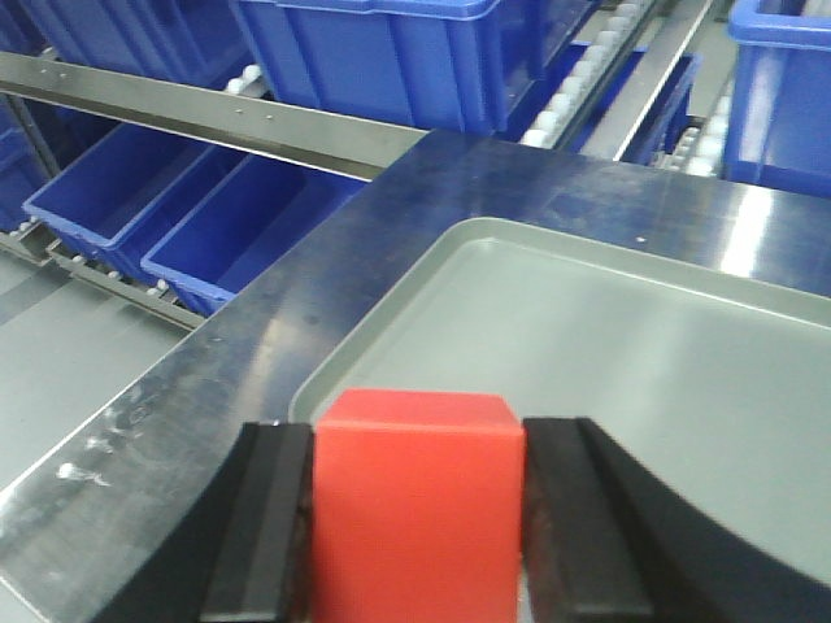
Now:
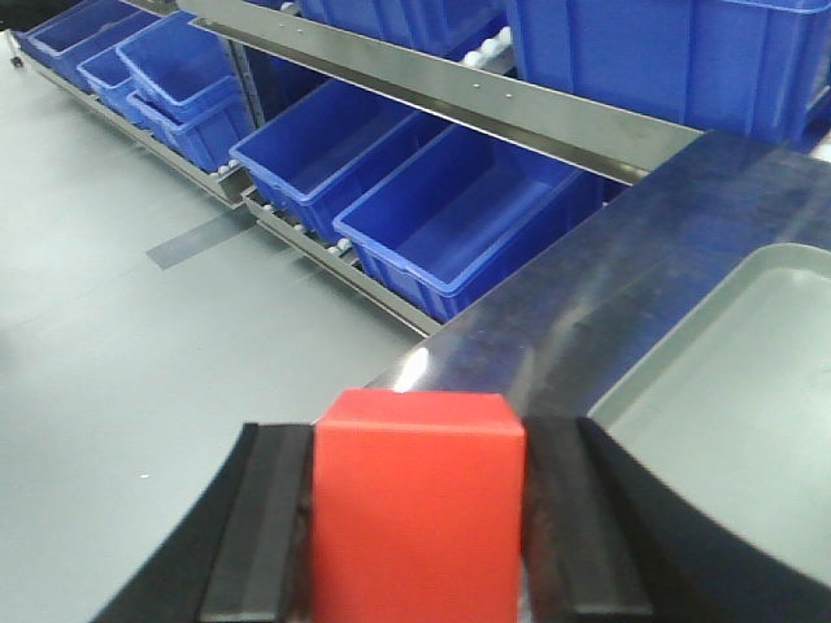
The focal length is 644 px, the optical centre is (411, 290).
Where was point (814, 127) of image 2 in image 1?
[523, 116]
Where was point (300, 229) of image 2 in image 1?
[115, 276]
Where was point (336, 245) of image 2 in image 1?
[156, 287]
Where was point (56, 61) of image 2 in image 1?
out of view
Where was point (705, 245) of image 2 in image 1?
[419, 230]
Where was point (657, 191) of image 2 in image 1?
[384, 188]
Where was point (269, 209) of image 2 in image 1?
[79, 261]
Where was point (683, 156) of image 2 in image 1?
[409, 154]
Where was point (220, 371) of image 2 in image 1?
[47, 441]
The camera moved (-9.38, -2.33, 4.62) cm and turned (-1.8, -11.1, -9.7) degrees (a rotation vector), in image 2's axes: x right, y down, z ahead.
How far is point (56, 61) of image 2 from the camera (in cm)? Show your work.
Match in image 1: out of view, so can't triangulate
Depth ≈ 231.2 cm
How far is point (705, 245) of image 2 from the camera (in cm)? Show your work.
Match in image 1: (419, 230)
Lens distortion: small
Corrected for the turn = (419, 230) rotated by (1.8, 11.1, 9.7) degrees = (557, 221)
Shift in x = 557 − 705 = -148 px
Pixels from centre = 557 − 411 = 146 px
Depth = (focal length × move right − pixels from centre × move ahead) ÷ shift = (644 × (-9.38) − 146 × 4.62) ÷ (-148) = (-6040.72 − 674.52) ÷ (-148) = -6715.24 ÷ (-148) = 45.4 cm
